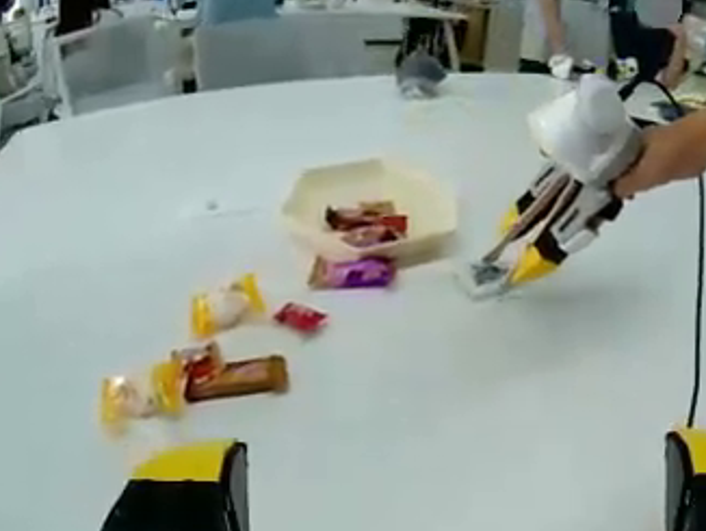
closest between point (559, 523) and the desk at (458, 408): Point (559, 523)
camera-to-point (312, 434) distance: 12.6 inches
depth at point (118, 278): 18.1 inches
